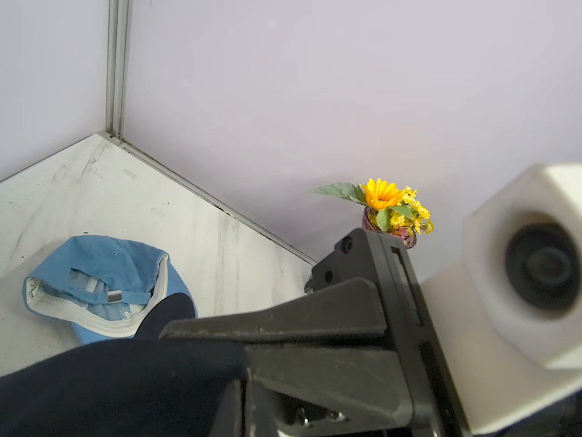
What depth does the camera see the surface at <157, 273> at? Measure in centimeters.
48 centimetres
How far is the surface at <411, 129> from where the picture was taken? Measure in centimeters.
60 centimetres
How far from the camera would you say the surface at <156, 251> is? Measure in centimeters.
49 centimetres
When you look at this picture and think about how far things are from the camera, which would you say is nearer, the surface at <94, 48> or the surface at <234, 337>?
The surface at <234, 337>
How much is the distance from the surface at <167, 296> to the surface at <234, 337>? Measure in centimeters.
41 centimetres
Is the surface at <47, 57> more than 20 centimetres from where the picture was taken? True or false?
True
